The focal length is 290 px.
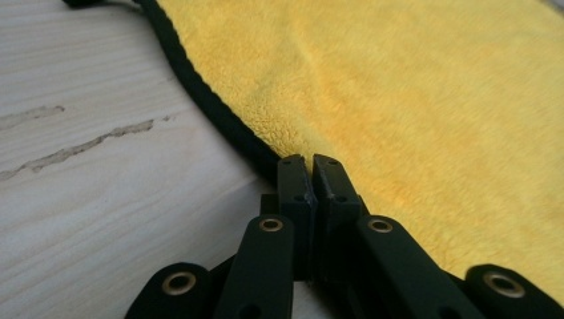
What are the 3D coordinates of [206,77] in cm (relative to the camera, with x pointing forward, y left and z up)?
(14.7, 3.8, 4.2)

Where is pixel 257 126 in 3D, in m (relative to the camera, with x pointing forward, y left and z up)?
(0.130, 0.011, 0.015)

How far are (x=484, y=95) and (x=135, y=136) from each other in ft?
0.69

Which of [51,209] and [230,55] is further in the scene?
[230,55]

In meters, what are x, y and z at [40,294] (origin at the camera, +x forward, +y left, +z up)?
(0.090, 0.076, -0.042)

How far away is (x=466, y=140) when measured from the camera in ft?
0.54

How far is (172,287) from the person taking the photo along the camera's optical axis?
0.06 meters

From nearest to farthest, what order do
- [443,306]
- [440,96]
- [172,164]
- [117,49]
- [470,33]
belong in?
[443,306]
[172,164]
[117,49]
[440,96]
[470,33]

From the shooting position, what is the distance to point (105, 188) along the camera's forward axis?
4.35 inches

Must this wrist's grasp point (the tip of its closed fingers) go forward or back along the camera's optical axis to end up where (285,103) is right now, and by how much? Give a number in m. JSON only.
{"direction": "forward", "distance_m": 0.033}

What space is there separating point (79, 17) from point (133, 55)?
41mm

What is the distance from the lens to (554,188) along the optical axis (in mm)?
158

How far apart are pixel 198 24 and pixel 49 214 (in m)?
0.12

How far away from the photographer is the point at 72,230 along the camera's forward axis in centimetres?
10.1

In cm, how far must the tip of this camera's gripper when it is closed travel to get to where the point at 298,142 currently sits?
1.7

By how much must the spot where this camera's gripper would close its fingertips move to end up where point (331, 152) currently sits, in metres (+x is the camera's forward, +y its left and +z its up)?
(0.024, -0.014, 0.011)

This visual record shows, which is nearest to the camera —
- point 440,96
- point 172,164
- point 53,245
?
point 53,245

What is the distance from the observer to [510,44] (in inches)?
9.11

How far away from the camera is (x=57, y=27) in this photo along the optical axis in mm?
148

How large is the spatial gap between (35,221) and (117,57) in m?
0.09

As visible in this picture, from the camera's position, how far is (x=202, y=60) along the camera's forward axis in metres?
0.15

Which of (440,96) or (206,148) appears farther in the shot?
(440,96)

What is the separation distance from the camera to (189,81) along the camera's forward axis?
0.473ft

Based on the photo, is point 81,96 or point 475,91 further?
point 475,91

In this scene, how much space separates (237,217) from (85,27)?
0.435 feet

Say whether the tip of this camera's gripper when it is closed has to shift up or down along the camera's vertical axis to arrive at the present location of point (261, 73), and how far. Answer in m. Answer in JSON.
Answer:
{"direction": "up", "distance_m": 0.054}
